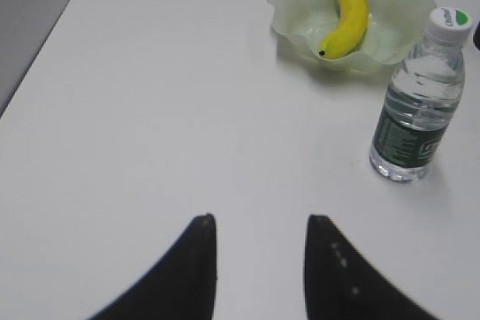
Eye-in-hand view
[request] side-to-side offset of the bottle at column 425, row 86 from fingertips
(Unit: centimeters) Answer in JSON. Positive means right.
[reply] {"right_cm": 13.5}
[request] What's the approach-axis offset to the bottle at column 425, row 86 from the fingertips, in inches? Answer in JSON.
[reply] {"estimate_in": 9.4}
